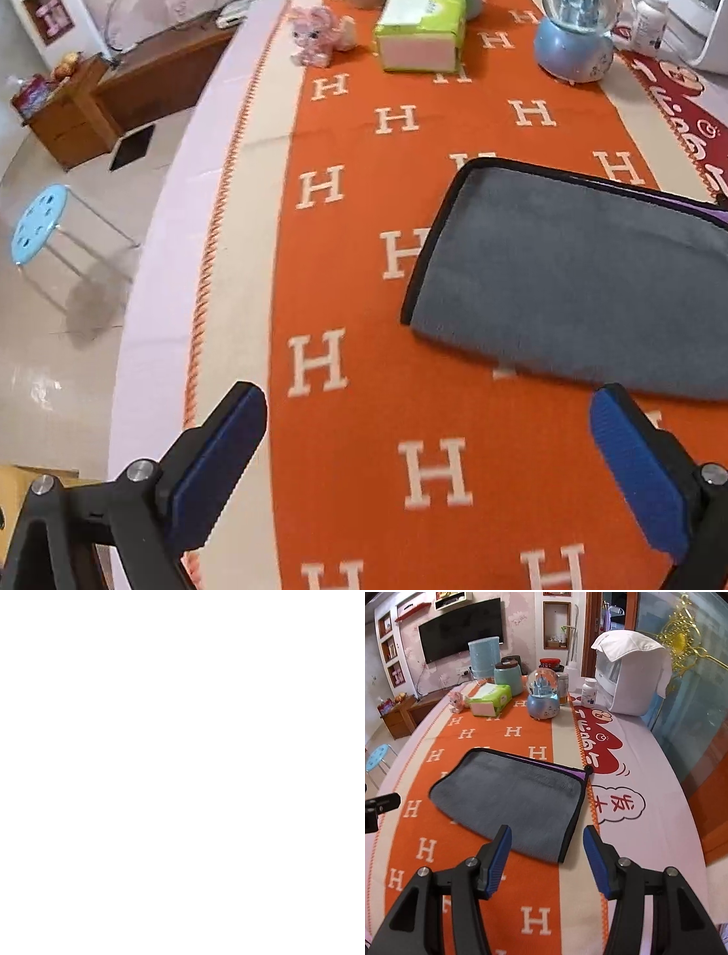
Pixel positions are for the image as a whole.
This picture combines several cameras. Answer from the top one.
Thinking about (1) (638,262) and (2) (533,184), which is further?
(2) (533,184)

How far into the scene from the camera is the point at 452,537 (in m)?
0.23

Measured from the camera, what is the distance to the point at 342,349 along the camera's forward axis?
307 millimetres

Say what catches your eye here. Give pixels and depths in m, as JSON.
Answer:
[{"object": "orange table runner", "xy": [426, 486], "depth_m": 0.250}, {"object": "once-folded towel", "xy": [584, 284], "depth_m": 0.274}]

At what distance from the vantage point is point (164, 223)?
41.3 cm

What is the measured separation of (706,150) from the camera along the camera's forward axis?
323 mm

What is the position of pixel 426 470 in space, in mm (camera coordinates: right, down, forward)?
(39, 121, 255)

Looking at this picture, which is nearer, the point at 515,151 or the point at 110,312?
the point at 515,151

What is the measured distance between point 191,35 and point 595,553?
89.68 inches

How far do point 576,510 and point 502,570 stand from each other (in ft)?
0.21

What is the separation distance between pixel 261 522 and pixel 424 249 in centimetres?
24.3

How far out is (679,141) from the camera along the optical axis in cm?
33.1

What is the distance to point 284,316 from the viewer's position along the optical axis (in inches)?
12.97

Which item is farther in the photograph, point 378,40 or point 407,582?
point 378,40

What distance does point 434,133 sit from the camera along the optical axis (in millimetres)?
392

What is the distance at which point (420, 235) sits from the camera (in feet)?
1.11

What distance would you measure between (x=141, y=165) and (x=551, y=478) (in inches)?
82.92

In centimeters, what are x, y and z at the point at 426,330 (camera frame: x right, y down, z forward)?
(4.3, 2.5, 27.7)
